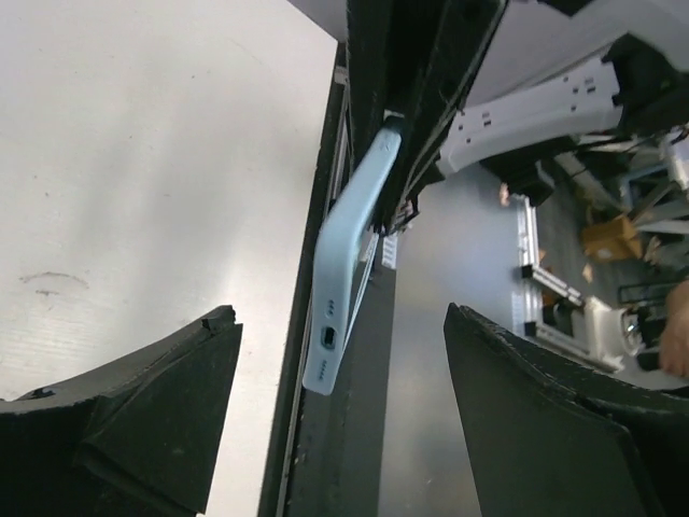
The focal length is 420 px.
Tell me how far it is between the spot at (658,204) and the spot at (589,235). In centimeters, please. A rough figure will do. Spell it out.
Forty-four centimetres
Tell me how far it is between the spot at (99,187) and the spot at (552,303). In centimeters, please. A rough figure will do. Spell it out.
Eighty-seven centimetres
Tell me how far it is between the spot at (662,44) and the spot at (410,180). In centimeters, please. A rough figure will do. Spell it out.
Thirty-two centimetres
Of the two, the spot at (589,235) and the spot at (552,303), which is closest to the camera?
The spot at (552,303)
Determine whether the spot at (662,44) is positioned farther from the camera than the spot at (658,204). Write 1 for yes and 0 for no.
0
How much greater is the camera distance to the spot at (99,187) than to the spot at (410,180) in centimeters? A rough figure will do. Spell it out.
Sixteen centimetres
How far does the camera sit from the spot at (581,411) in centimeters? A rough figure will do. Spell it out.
Seven centimetres
